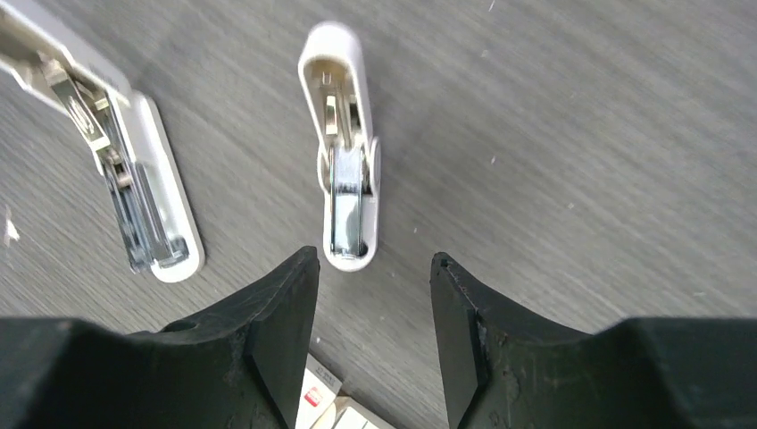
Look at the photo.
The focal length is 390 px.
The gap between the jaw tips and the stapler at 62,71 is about 6 inches.
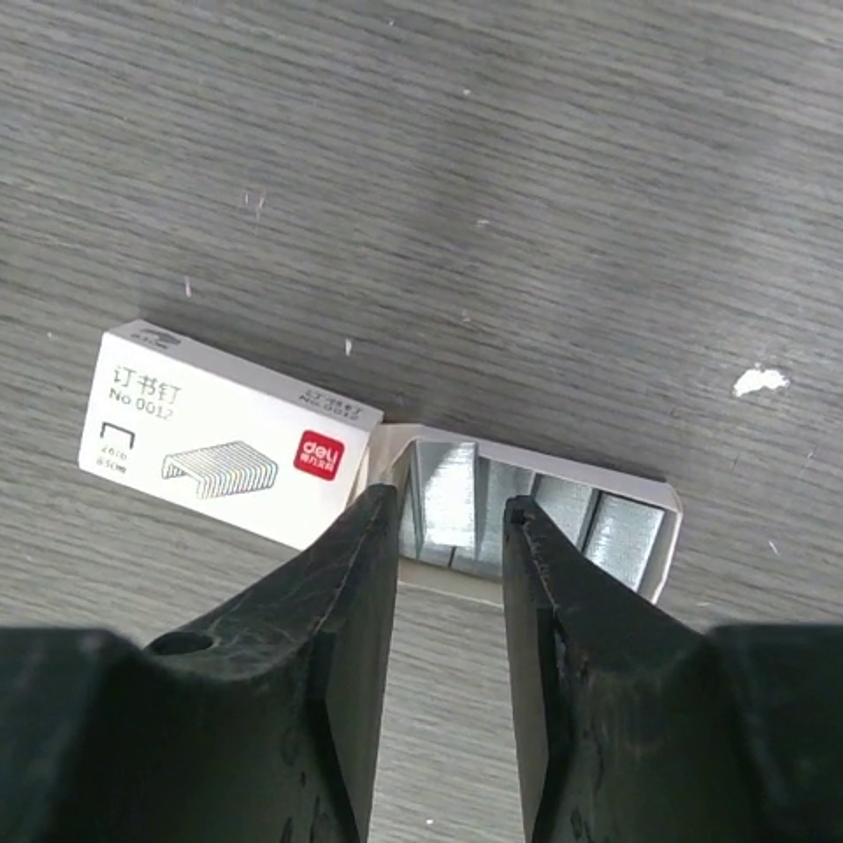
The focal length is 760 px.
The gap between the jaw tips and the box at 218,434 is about 2 inches.
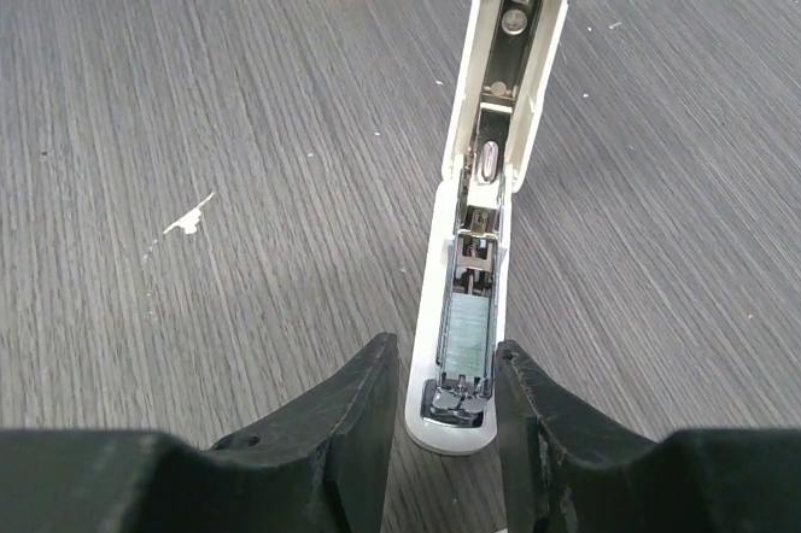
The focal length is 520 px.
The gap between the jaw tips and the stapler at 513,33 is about 4 inches.
